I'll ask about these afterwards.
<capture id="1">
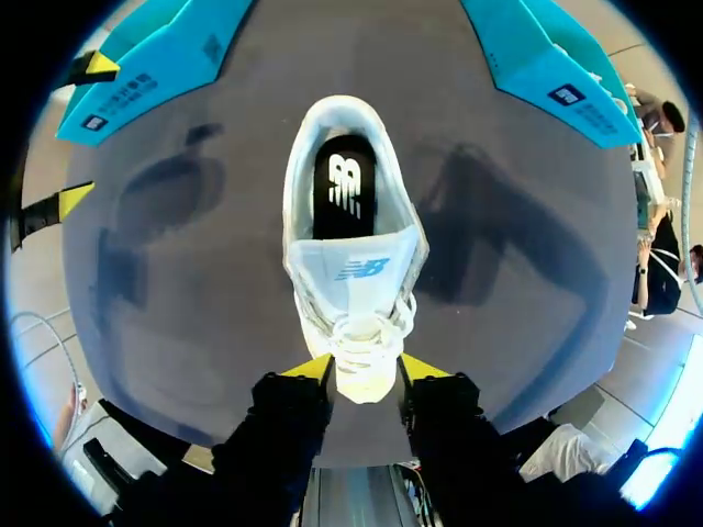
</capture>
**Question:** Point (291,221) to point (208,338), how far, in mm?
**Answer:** 223

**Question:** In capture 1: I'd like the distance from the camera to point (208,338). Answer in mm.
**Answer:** 247

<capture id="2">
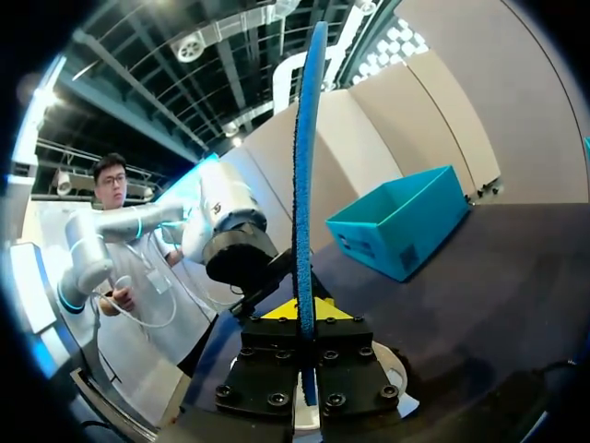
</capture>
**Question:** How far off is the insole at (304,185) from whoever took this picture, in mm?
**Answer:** 74

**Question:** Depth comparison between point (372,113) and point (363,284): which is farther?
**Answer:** point (372,113)

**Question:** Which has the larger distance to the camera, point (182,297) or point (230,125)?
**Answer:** point (230,125)

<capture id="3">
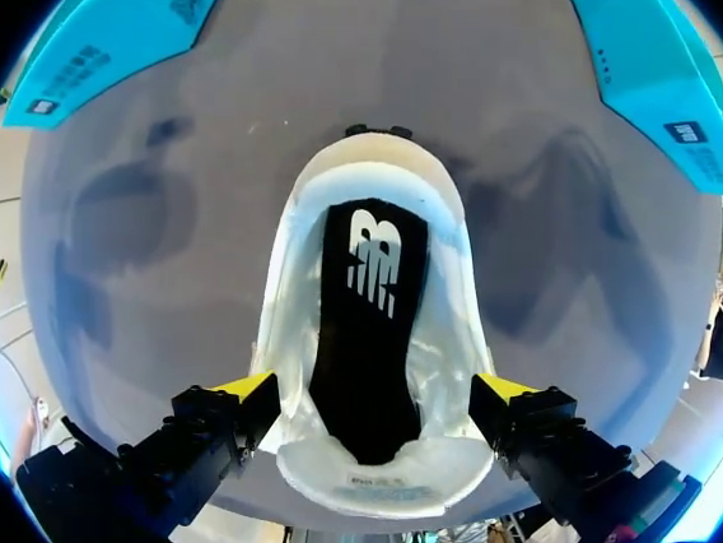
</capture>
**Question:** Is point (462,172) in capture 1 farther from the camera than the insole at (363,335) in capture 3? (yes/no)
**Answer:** Yes.

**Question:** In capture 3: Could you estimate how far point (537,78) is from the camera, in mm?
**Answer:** 151

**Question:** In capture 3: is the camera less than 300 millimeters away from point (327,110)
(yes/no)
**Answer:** Yes.

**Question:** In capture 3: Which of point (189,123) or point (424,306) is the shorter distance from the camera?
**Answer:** point (424,306)

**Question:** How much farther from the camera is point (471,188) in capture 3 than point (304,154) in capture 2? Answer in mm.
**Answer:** 105

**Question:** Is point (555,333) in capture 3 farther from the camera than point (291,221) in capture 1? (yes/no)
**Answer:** Yes.

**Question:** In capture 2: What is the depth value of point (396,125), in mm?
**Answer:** 1767

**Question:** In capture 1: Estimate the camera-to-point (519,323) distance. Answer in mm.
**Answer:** 292

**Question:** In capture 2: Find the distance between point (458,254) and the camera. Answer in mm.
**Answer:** 311

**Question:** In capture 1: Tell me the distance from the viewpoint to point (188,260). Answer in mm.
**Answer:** 228

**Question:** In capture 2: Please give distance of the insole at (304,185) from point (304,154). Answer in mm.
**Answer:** 12

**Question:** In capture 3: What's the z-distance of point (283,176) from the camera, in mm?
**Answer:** 177

